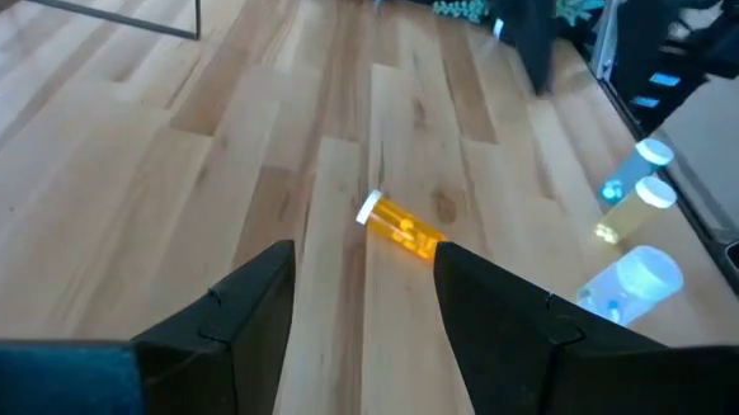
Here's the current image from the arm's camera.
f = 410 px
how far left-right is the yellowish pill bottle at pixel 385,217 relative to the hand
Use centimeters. 2.6 right
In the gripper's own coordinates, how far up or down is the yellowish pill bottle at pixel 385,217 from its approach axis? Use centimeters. 6.8 down
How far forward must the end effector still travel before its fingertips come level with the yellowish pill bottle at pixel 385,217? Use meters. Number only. 0.183
